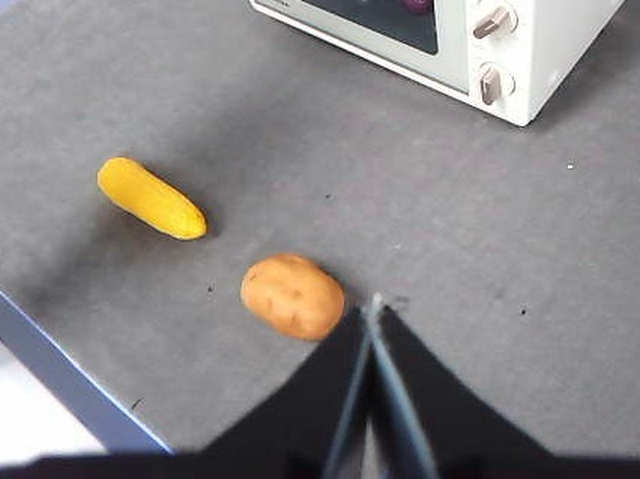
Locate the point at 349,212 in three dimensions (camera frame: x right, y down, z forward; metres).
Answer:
(0.028, -0.026, 0.642)

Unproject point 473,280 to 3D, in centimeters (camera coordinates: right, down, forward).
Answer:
(13.3, 3.5, 58.2)

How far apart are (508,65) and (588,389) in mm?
274

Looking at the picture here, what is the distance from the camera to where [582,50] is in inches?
25.24

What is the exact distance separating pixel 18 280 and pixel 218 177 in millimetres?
208

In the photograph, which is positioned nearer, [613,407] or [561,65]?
[613,407]

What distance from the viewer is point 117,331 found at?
24.68 inches

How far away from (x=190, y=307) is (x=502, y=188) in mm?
306

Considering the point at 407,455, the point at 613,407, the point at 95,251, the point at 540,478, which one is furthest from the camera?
the point at 95,251

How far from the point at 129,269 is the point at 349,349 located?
1.898 ft

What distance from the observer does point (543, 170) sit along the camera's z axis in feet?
2.043

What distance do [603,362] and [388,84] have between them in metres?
0.357

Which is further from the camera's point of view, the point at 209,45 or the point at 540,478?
the point at 209,45

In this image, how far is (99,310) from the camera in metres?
0.641

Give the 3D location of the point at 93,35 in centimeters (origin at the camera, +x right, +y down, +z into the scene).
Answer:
(-27.7, -25.2, 84.4)

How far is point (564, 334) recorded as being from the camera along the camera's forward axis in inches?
21.33

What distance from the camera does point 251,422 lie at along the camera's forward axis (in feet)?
0.291

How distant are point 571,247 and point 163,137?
0.434m

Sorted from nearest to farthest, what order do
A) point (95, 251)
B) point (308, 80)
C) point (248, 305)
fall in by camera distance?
point (248, 305)
point (95, 251)
point (308, 80)

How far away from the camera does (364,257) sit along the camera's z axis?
0.615 m

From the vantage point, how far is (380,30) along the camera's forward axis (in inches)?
25.90

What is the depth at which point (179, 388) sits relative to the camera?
587 mm

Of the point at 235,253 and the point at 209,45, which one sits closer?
the point at 235,253
